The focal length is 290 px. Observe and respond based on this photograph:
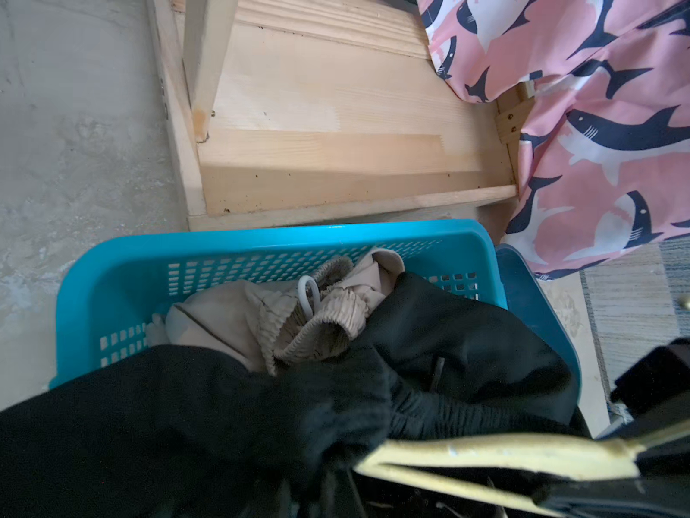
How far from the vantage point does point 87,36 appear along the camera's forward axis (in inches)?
8.22

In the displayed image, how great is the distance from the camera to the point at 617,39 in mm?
315

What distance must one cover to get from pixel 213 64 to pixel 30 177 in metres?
0.165

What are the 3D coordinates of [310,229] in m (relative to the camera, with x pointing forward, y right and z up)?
(0.189, -0.024, 0.018)

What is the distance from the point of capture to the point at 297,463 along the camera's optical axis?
70 mm

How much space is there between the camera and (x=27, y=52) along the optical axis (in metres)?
0.188

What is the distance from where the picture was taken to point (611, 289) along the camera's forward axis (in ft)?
1.898

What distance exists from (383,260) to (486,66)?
0.304 metres

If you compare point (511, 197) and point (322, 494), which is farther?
point (511, 197)

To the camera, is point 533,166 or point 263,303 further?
point 533,166

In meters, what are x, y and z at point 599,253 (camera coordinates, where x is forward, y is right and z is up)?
(0.351, 0.269, 0.007)

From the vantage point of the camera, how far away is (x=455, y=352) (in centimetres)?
20.4

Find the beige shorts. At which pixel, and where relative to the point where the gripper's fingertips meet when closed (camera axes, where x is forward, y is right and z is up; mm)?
(221, 323), offset (121, -84, 1)

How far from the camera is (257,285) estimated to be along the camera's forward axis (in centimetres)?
23.6

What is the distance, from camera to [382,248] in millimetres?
238

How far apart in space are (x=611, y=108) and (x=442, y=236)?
24.4 cm

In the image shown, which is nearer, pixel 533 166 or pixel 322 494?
pixel 322 494

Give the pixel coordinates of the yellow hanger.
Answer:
(490,452)

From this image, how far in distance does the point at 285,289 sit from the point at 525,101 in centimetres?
42.5
